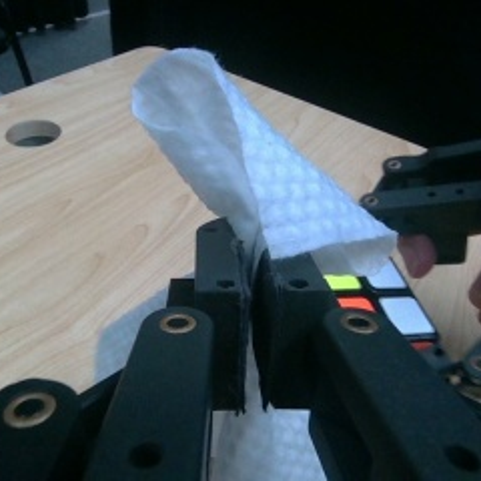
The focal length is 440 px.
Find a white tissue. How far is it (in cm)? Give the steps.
Pixel: (291, 215)
Edges: (147, 72), (353, 273)
Apparent size = sqrt((353 - 147)^2 + (273 - 72)^2) = 288 px
True size: about 6.8 cm
Distance from the camera = focal length * true size / apparent size = 440 * 6.8 / 288 = 10.4 cm
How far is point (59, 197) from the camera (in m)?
0.338
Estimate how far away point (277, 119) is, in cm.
45.3
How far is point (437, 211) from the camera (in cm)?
17.4
